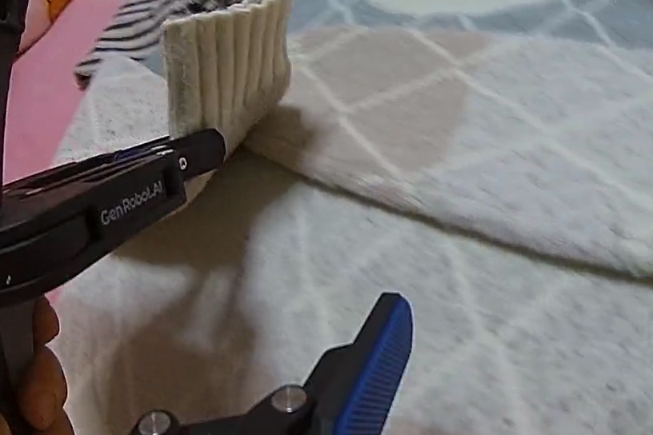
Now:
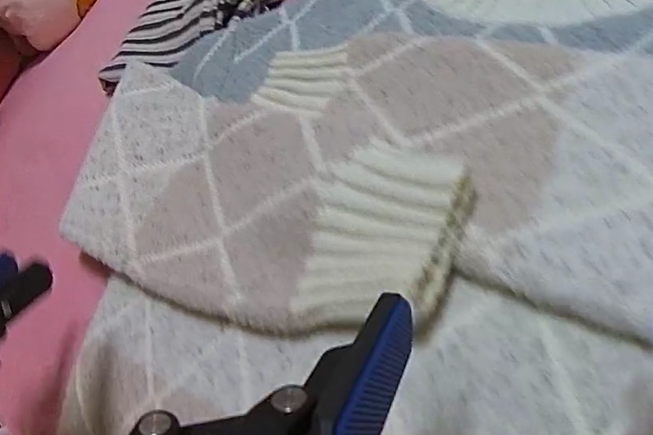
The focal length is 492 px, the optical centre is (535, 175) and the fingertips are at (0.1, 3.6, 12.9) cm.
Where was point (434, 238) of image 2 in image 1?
[362, 179]
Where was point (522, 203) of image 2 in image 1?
[434, 148]
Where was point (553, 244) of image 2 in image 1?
[457, 176]
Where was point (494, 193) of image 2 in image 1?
[412, 143]
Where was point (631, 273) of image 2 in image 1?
[520, 196]
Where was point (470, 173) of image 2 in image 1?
[394, 130]
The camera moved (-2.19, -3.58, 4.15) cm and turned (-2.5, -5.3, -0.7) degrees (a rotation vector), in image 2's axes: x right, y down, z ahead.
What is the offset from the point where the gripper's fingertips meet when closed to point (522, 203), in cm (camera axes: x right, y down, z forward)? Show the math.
Same point in image 1: (434, 148)
Lens distortion: small
With the camera's turn undone = (434, 148) rotated by (2.5, 5.3, 0.7) degrees = (481, 126)
Shift in y = 126 - 203 = -77 px
Pixels from centre = 126 - 175 = -49 px
Depth = (focal length × move down - pixels from centre × move ahead) / shift = (492 × (-3.58) - (-49) × 4.15) / (-77) = (-1761.36 - (-203.35)) / (-77) = -1558.01 / (-77) = 20.2 cm
Right of the camera = (x - centre x) × depth / focal length = (522 - 535) × 20.2 / 492 = -0.5 cm
Down from the camera = (y - centre y) × depth / focal length = (203 - 175) × 20.2 / 492 = 1.1 cm
From the fingertips = (right, down, depth) - fingertips = (-0.5, 1.1, 20.2) - (0.1, 3.6, 12.9) = (-0.6, -2.5, 7.3) cm
Between the fingers? no
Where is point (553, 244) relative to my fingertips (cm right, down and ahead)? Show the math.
Same point in image 1: (457, 176)
Lens distortion: small
With the camera's turn undone = (457, 176) rotated by (2.5, 5.3, 0.7) degrees = (503, 154)
Shift in y = 154 - 244 = -90 px
Pixels from centre = 154 - 175 = -21 px
Depth = (focal length × move down - pixels from centre × move ahead) / shift = (492 × (-3.58) - (-21) × 4.15) / (-90) = (-1761.36 - (-87.15)) / (-90) = -1674.21 / (-90) = 18.6 cm
Right of the camera = (x - centre x) × depth / focal length = (553 - 535) × 18.6 / 492 = 0.7 cm
Down from the camera = (y - centre y) × depth / focal length = (244 - 175) × 18.6 / 492 = 2.6 cm
From the fingertips = (right, down, depth) - fingertips = (0.7, 2.6, 18.6) - (0.1, 3.6, 12.9) = (0.6, -1.0, 5.7) cm
Between the fingers? no
